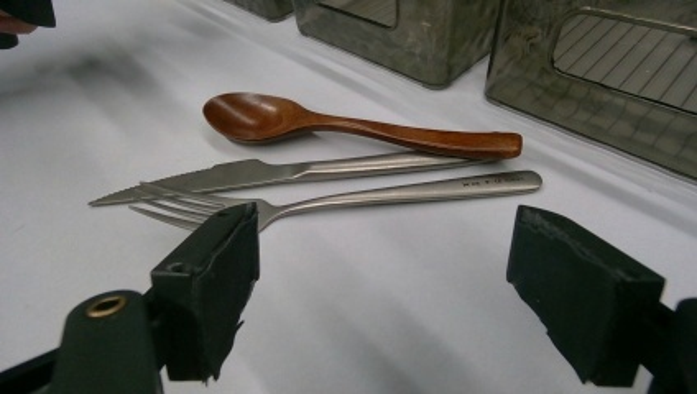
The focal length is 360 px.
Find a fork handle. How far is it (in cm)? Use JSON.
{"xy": [516, 183], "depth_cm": 17.1}
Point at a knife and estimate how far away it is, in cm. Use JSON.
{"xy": [242, 174], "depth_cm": 19.6}
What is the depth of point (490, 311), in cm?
13.5
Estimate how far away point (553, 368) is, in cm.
12.0
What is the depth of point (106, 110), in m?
0.266
